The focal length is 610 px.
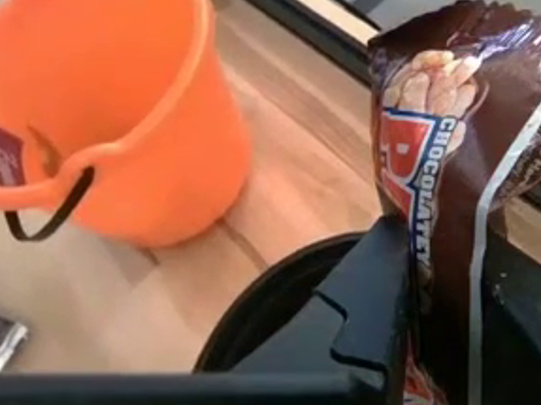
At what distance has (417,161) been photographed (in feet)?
0.308

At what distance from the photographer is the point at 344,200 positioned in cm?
39.6

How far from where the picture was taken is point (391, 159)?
0.099 m

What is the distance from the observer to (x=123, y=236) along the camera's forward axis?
0.396 meters

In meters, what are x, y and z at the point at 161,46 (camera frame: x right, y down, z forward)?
(-0.070, -0.102, 0.411)

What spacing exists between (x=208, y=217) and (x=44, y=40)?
151 millimetres

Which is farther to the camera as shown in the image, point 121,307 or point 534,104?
point 121,307

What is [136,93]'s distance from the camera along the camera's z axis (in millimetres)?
451

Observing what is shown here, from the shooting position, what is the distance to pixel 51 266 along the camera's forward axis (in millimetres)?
462

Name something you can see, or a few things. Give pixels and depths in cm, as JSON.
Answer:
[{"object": "dark brown candy", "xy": [485, 112], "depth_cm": 8.8}]

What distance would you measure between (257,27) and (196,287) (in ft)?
0.719

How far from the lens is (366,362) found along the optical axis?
0.201 feet

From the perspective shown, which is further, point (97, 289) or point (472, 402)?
point (97, 289)

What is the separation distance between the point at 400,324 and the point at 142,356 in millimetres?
346

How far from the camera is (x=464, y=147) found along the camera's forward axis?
0.088 m

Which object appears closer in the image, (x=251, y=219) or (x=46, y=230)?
(x=46, y=230)

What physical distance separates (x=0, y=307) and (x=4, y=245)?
0.049 m

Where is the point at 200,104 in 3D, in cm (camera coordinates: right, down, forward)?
(-3.5, -5.2, 32.9)
